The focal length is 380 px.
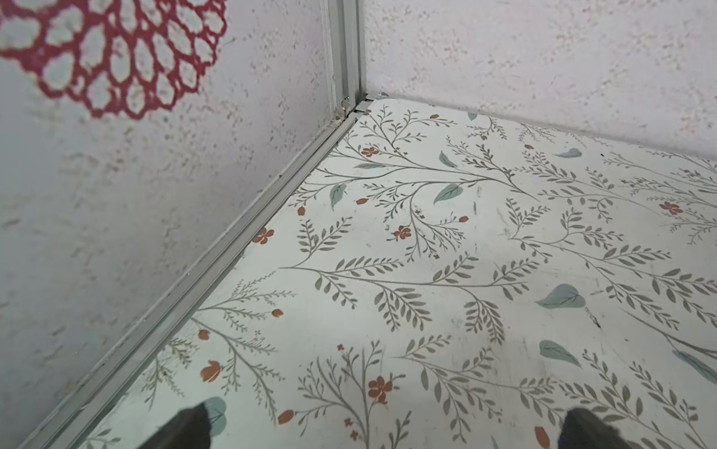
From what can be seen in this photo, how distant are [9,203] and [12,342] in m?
0.078

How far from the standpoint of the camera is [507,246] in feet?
0.894

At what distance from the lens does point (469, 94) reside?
17.31 inches

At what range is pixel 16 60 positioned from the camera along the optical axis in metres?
0.198

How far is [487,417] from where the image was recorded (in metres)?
0.194

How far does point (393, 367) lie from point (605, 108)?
0.353 metres

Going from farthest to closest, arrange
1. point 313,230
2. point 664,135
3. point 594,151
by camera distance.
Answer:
point 664,135
point 594,151
point 313,230

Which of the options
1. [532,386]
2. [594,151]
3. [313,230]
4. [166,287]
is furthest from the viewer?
[594,151]

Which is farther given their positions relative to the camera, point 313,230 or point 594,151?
point 594,151

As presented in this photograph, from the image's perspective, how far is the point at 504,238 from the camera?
27.7 cm

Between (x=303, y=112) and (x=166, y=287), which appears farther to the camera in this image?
(x=303, y=112)

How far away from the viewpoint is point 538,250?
267 mm

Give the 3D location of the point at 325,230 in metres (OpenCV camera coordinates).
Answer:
(-0.025, 0.004, 0.295)

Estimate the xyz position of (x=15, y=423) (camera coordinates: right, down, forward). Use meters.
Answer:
(-0.205, 0.112, 0.245)

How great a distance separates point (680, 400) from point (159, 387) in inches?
11.13

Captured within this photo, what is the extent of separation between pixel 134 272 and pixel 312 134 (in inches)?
9.57

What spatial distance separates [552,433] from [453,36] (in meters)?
0.371

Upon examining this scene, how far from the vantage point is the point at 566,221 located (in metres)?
0.286

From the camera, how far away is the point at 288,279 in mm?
264

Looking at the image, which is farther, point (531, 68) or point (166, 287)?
point (531, 68)

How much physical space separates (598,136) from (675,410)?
11.70 inches

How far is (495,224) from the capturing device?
0.943 ft

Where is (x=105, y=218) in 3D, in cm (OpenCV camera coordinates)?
(-16.6, -0.4, 26.2)
